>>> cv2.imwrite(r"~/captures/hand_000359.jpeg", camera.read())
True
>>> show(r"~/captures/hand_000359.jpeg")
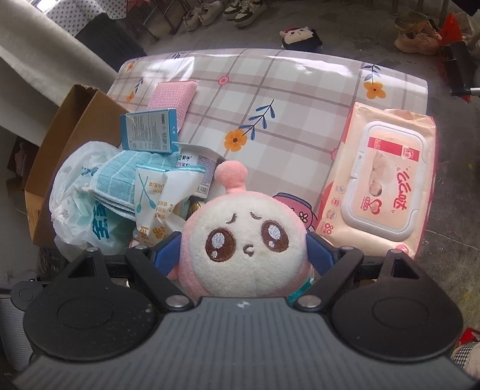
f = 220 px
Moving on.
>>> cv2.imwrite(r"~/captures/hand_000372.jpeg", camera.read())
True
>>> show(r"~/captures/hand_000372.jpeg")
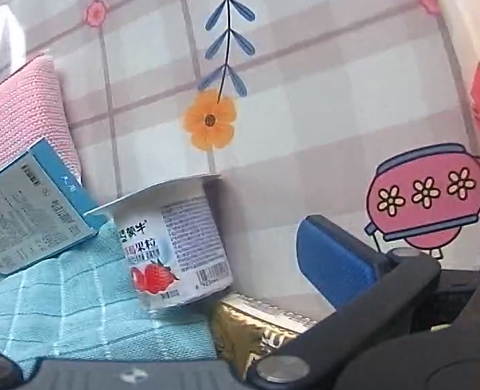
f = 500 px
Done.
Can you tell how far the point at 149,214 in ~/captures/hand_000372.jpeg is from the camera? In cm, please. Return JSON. {"estimate_cm": 27.0}
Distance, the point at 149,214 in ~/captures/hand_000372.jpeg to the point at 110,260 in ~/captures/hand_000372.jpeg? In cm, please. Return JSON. {"estimate_cm": 7.7}
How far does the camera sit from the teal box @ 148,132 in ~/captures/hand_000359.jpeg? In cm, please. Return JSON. {"estimate_cm": 35.1}
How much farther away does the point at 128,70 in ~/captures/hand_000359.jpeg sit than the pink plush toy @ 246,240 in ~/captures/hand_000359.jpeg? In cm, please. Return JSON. {"estimate_cm": 43.8}
